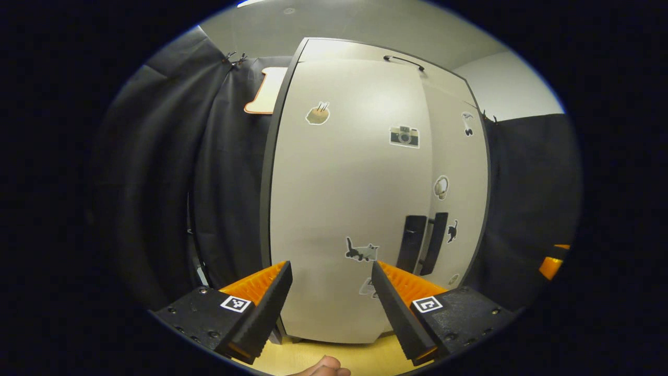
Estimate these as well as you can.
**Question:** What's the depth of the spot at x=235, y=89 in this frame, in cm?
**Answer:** ~51.7cm.

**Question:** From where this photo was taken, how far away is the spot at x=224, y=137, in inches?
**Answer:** ~20.8in.

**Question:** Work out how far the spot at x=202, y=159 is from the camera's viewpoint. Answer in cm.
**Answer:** ~47.7cm.

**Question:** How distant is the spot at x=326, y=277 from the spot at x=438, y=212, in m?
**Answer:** ~0.237m.

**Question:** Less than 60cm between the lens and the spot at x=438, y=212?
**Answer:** Yes.

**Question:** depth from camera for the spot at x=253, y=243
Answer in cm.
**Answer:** ~59.7cm.

